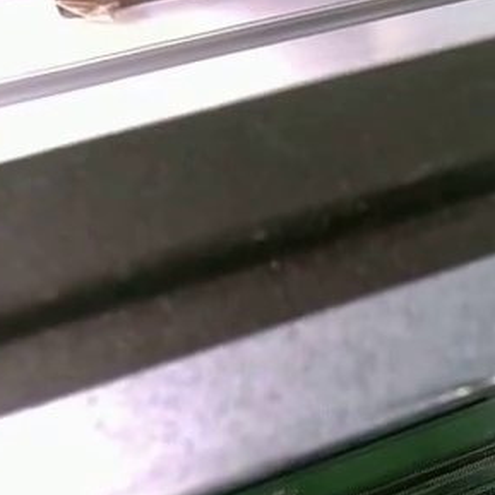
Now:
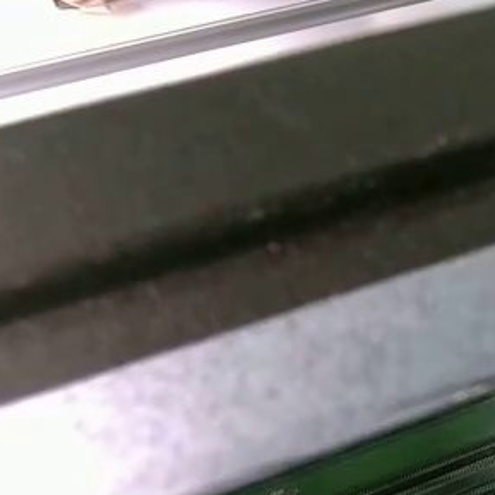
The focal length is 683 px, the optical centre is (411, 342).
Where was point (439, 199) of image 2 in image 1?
[425, 219]
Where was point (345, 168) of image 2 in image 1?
[339, 193]
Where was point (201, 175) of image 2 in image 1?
[210, 200]
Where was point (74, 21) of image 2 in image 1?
[79, 29]
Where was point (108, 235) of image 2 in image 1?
[127, 254]
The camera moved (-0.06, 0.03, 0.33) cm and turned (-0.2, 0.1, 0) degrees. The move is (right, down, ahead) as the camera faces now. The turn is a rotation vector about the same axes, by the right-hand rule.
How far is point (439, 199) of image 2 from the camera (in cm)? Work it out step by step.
In image 1: (425, 219)
Lens distortion: small
Without the rotation = (425, 219) rotated by (0.2, -0.1, 0) degrees = (424, 217)
Shift in y = 217 - 199 = 18 px
Pixels from centre = 217 - 342 = -125 px
Depth = (focal length × move down - pixels from centre × move ahead) / shift = (683 × 0.03 - (-125) × 0.33) / 18 = (20.49 - (-41.25)) / 18 = 61.74 / 18 = 3.4 cm
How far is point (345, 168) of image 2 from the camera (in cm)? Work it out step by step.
In image 1: (339, 193)
Lens distortion: small
Without the rotation = (339, 193) rotated by (0.2, -0.1, 0) degrees = (338, 190)
Shift in y = 190 - 168 = 22 px
Pixels from centre = 190 - 342 = -152 px
Depth = (focal length × move down - pixels from centre × move ahead) / shift = (683 × 0.03 - (-152) × 0.33) / 22 = (20.49 - (-50.16)) / 22 = 70.65 / 22 = 3.2 cm
